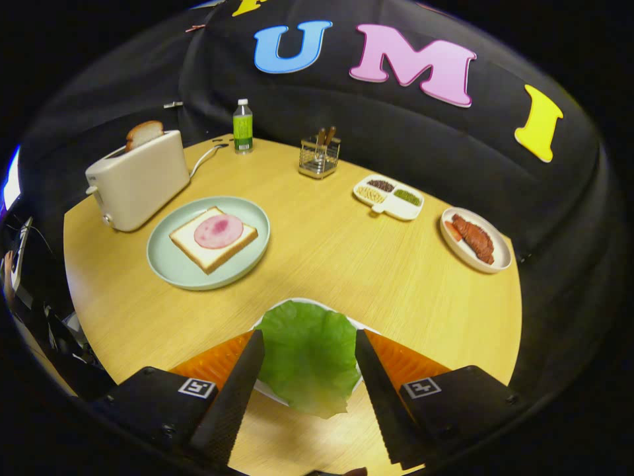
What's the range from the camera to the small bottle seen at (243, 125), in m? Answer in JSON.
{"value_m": 0.548}
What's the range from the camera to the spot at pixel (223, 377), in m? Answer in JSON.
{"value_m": 0.076}
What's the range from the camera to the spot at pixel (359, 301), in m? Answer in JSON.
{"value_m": 0.273}
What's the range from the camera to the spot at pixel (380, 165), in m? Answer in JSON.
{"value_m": 0.599}
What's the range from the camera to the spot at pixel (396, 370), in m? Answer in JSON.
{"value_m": 0.083}
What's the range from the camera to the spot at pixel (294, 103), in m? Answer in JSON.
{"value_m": 0.594}
